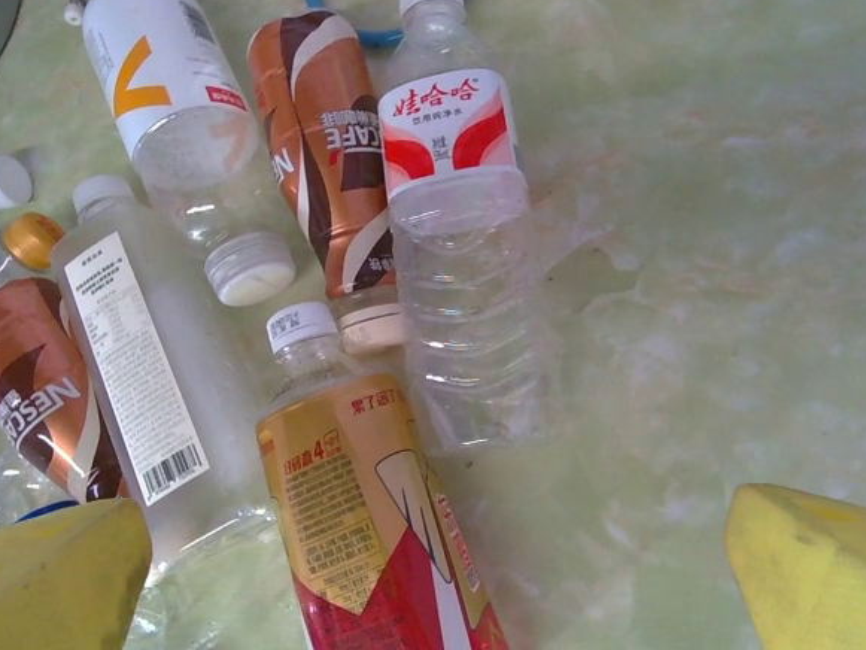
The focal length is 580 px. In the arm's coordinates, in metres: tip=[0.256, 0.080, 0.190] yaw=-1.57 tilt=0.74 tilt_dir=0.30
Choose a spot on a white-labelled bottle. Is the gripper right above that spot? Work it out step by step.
White-labelled bottle: at (179, 404)
Where the gripper would land: (541, 475)
Error right in the picture ≈ -0.145 m
Error up in the picture ≈ 0.033 m
Picture right, in the arm's axes = (cos(yaw), sin(yaw)) = (cos(-1.57), sin(-1.57)) = (0.001, -1.000)
Picture up, in the arm's axes = (-sin(yaw), cos(yaw)) = (1.000, 0.001)
Move = error right * picture right + error up * picture up = -0.145 * (0.001, -1.000) + 0.033 * (1.000, 0.001) = (0.033, 0.145) m
Target = tip + move = (0.256, 0.080) + (0.033, 0.145) = (0.289, 0.225) m
Distance to move = sqrt(0.033^2 + 0.145^2) = 0.149 m
Lined up (within 0.02 m)? 0.149 >= 0.02, so no
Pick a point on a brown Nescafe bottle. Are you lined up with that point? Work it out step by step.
Brown Nescafe bottle: at (306, 60)
Where the gripper would land: (541, 475)
Error right in the picture ≈ -0.086 m
Error up in the picture ≈ 0.186 m
Picture right, in the arm's axes = (cos(yaw), sin(yaw)) = (cos(-1.57), sin(-1.57)) = (0.001, -1.000)
Picture up, in the arm's axes = (-sin(yaw), cos(yaw)) = (1.000, 0.001)
Move = error right * picture right + error up * picture up = -0.086 * (0.001, -1.000) + 0.186 * (1.000, 0.001) = (0.186, 0.086) m
Target = tip + move = (0.256, 0.080) + (0.186, 0.086) = (0.442, 0.166) m
Distance to move = sqrt(0.186^2 + 0.086^2) = 0.205 m
Lined up (within 0.02 m)? 0.205 >= 0.02, so no
